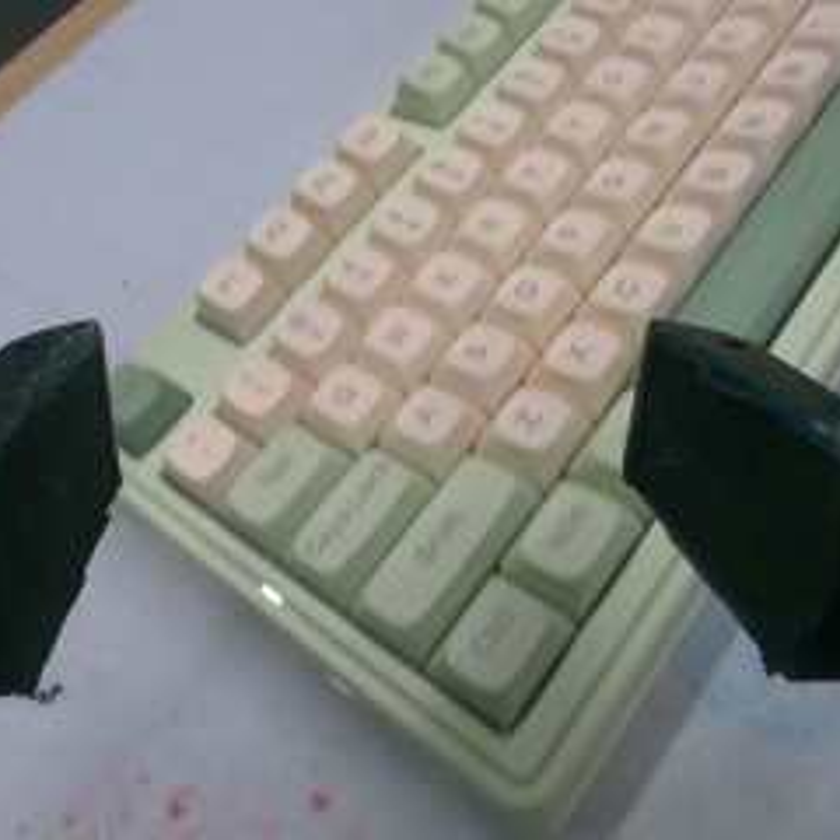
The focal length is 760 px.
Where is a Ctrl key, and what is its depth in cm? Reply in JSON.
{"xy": [498, 652], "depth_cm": 12.9}
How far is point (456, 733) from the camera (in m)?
0.131
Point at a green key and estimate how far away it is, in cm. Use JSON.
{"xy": [278, 491], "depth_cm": 15.9}
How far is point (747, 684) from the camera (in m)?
0.140
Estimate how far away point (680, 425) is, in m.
0.095
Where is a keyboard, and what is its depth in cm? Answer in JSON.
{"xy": [628, 162], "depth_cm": 18.0}
